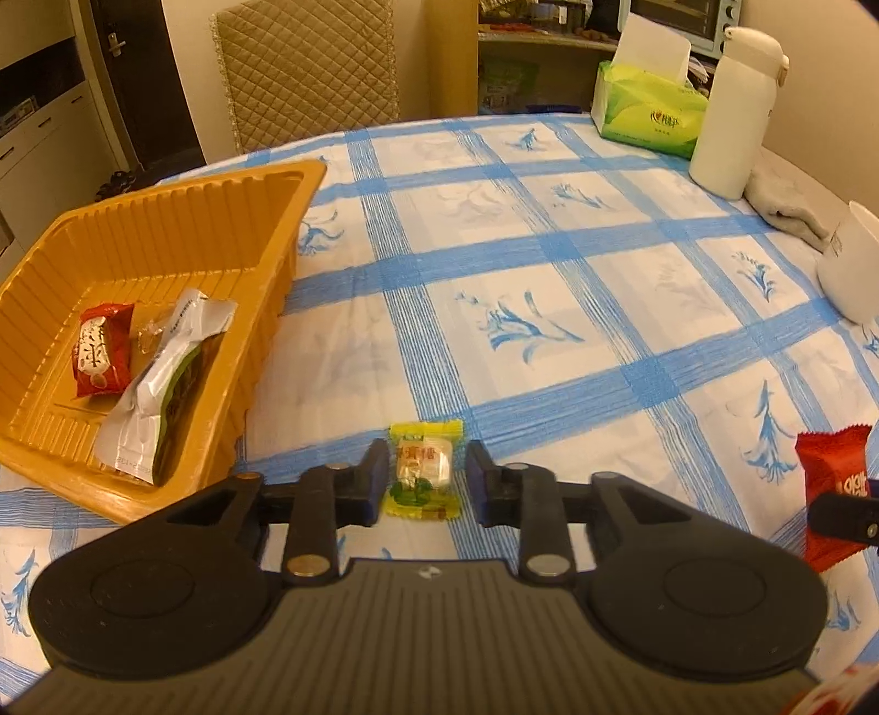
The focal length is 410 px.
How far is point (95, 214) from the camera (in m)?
0.232
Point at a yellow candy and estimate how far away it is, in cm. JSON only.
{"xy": [422, 465], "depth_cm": 14.3}
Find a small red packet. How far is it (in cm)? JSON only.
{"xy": [102, 352], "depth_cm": 18.2}
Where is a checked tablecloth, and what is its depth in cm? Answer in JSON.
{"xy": [550, 264], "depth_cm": 25.3}
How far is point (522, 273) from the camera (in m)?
0.248
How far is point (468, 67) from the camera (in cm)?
73.5
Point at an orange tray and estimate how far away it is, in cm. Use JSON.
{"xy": [308, 171], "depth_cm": 21.3}
